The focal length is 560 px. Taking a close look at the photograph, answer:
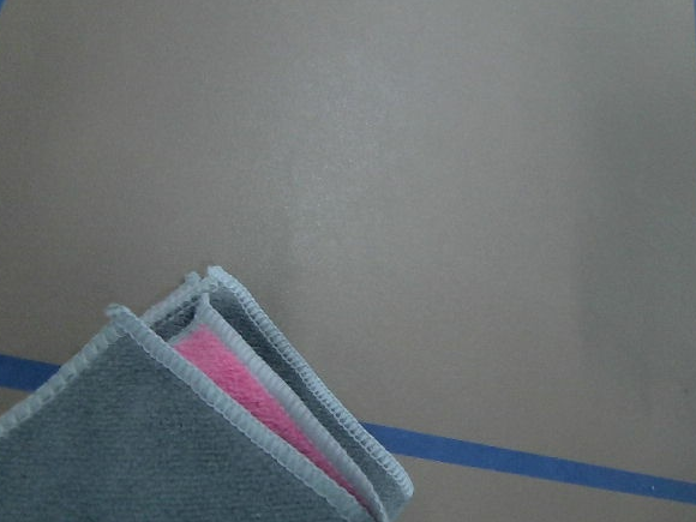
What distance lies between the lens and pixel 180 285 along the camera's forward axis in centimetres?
20.9

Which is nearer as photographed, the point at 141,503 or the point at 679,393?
the point at 141,503

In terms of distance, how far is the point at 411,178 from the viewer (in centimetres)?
26.5

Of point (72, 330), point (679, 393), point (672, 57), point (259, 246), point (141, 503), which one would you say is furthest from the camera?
point (672, 57)

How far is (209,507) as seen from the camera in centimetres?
17.0

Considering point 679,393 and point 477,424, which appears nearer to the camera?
point 477,424

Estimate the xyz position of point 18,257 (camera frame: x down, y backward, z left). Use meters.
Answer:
(-0.001, -0.191, 0.113)

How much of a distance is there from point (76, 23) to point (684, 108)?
1.171 feet

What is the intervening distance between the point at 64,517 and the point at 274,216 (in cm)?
12.9

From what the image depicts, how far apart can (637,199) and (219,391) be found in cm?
26.6

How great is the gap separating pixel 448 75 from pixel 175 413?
0.704 feet

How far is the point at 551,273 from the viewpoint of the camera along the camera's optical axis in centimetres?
28.3

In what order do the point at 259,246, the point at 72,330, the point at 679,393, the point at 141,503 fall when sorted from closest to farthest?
the point at 141,503, the point at 72,330, the point at 259,246, the point at 679,393

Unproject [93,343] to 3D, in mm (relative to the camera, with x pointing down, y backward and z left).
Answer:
(26, -176, 81)

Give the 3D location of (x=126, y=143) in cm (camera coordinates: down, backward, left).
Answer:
(-4.6, -21.7, 8.6)

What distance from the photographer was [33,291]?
19.0 centimetres

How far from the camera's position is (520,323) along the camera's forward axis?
10.51 inches

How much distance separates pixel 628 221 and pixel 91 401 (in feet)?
0.934

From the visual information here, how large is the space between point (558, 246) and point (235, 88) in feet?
0.585

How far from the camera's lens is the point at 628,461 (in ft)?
0.888

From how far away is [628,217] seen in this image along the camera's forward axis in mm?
316

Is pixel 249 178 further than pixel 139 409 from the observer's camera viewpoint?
Yes

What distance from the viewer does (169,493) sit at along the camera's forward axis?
17.0cm
